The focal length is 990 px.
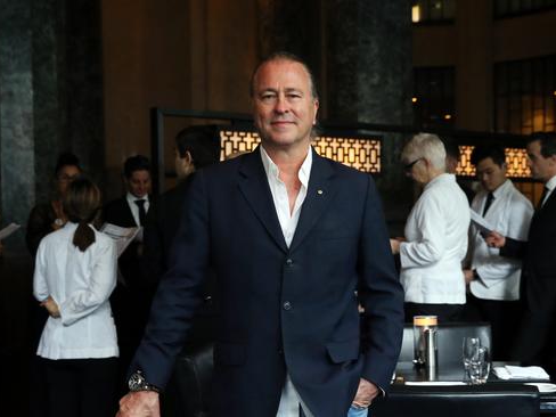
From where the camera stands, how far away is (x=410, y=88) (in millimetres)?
8547

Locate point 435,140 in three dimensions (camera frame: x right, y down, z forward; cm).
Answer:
(81, -35, 508)

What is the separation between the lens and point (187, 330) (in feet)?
8.13

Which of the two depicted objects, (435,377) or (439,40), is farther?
(439,40)

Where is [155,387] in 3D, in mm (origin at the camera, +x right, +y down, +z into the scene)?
(-291, 426, 2371)

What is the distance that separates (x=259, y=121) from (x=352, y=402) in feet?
2.38

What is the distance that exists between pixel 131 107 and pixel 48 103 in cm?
672

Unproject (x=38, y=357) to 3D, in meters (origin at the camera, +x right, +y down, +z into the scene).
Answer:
(-1.19, 0.74, 4.96)

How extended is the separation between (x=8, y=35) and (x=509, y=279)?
4246 mm

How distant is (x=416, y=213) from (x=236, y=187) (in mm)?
2695

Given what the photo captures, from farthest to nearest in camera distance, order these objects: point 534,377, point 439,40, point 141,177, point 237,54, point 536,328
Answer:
point 439,40
point 237,54
point 141,177
point 536,328
point 534,377

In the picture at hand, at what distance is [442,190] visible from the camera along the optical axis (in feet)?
16.3

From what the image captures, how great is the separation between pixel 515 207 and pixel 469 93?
13699 mm

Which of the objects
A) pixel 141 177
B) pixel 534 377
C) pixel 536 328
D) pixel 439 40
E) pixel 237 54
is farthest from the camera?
pixel 439 40

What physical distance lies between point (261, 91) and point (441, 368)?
2.16 meters

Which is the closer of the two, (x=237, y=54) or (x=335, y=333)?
(x=335, y=333)

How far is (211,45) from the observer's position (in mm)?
13856

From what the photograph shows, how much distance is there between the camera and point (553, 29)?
708 inches

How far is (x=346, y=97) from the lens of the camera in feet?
27.2

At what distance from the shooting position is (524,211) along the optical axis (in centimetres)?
591

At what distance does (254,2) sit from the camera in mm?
14330

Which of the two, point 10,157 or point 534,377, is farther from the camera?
point 10,157

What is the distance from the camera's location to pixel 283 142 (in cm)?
242
